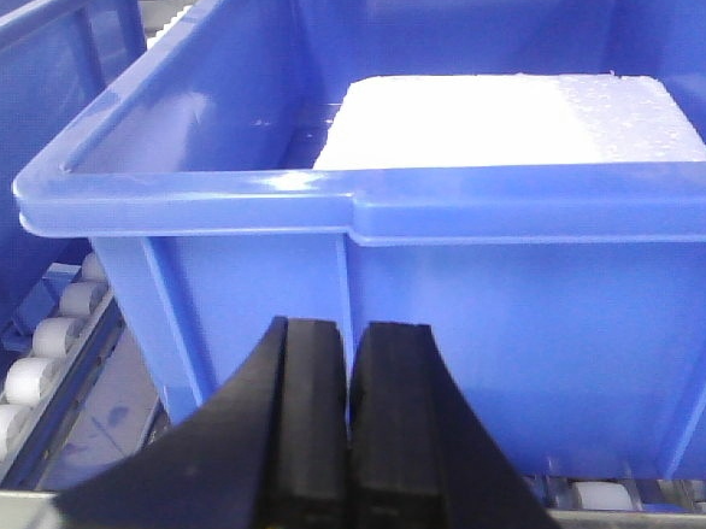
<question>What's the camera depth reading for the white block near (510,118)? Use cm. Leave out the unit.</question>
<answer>41.7</answer>
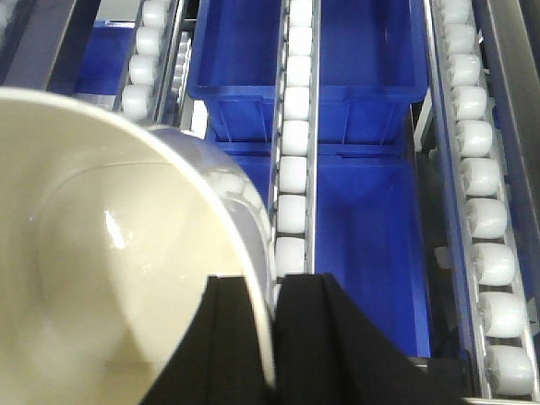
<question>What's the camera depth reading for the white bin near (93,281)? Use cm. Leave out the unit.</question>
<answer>18.1</answer>
